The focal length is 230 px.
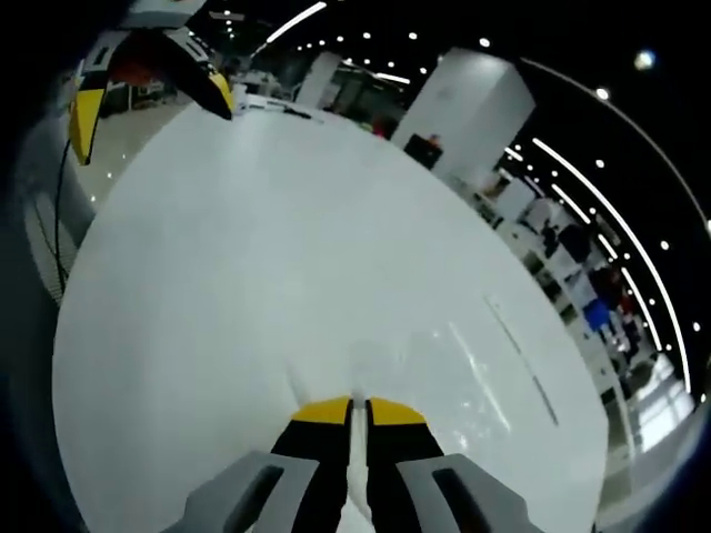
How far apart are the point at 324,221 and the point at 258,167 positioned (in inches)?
6.72

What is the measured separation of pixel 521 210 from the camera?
1.805 meters

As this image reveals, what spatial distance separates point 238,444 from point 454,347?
0.808 feet

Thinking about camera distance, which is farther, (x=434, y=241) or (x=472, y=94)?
(x=472, y=94)

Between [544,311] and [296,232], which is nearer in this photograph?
[296,232]

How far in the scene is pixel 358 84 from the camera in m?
3.972

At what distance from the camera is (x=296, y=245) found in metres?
0.251

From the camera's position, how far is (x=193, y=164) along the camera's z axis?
0.266m

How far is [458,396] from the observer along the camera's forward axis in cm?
20.8

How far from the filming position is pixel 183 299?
14.8 centimetres

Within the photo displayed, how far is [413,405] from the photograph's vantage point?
181mm

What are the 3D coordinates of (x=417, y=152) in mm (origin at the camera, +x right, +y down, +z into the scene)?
(653, -1403, 2227)

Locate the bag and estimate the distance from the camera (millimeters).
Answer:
(450,358), 241 millimeters

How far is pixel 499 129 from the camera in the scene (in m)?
2.003

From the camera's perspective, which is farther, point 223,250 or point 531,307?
point 531,307

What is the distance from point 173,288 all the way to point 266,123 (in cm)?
64.6

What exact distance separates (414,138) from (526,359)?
8.405 ft

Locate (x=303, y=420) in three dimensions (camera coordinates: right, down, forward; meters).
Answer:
(-0.021, 0.054, 0.078)
